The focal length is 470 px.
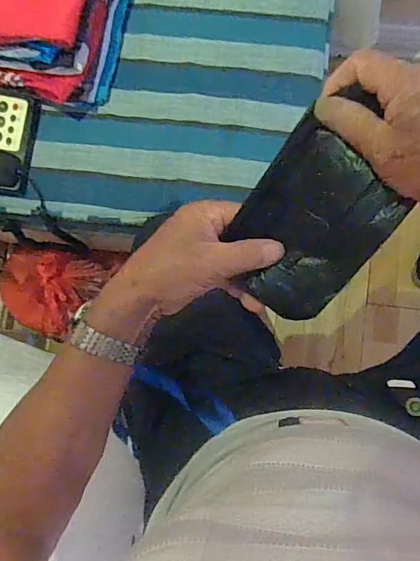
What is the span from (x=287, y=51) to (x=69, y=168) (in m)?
0.383

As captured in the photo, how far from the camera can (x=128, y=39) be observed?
752mm

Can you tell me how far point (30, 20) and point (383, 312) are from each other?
0.826m

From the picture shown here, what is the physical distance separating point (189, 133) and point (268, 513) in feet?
1.970

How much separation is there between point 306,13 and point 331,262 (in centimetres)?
52.3

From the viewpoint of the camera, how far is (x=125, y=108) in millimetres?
745

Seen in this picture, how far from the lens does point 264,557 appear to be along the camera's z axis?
24.1 centimetres

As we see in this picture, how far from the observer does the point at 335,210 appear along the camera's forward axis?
1.233 ft

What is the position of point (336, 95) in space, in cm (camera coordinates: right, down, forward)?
(9.3, -13.3, 34.2)

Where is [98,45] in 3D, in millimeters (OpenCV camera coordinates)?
(-157, -338, 711)

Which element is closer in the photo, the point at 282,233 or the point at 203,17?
the point at 282,233

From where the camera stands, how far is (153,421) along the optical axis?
0.534 m

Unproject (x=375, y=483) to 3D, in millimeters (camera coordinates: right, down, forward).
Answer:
(109, 133, 296)

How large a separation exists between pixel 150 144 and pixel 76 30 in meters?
0.179

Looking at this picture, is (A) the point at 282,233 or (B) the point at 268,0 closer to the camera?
(A) the point at 282,233

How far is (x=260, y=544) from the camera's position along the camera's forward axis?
0.821 ft

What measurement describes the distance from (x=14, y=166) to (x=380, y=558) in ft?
2.305

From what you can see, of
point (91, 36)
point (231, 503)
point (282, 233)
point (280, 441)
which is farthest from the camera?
point (91, 36)

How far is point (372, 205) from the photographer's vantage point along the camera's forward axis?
14.26 inches

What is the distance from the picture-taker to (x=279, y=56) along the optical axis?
2.447 ft

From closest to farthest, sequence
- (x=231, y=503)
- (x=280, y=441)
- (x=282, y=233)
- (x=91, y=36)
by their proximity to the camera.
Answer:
(x=231, y=503) < (x=280, y=441) < (x=282, y=233) < (x=91, y=36)

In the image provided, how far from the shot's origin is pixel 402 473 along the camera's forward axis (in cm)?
30.4
